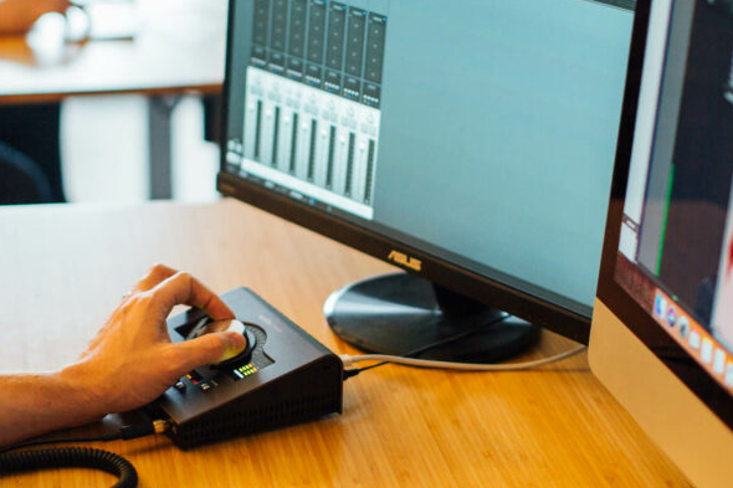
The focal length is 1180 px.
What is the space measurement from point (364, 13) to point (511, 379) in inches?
15.3

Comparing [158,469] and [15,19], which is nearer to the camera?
[158,469]

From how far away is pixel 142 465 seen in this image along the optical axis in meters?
1.01

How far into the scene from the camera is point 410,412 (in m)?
1.12

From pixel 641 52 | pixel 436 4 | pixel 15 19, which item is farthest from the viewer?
pixel 15 19

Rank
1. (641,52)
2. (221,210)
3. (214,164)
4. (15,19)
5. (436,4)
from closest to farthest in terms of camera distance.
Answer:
(641,52)
(436,4)
(221,210)
(15,19)
(214,164)

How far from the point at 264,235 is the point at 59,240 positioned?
9.7 inches

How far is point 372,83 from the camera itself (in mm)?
1180

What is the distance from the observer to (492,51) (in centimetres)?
110

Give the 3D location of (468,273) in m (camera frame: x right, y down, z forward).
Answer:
(0.10, 0.03, 1.18)

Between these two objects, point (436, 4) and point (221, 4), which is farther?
point (221, 4)

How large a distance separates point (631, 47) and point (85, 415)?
556mm

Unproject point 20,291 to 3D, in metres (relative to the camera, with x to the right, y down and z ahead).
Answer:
(-0.38, 0.05, 1.28)

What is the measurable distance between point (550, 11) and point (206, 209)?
589 mm

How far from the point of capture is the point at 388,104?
46.4 inches

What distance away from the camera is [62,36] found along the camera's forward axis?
2064 millimetres

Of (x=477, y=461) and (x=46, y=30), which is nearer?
(x=477, y=461)

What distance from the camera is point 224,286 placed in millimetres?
1317

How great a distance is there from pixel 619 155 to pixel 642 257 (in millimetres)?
84

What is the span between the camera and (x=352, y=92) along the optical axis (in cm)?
120

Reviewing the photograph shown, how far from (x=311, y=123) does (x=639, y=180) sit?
425 millimetres

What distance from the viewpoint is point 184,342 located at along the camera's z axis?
109cm

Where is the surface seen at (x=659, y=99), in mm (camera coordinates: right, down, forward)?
(212, -105, 877)
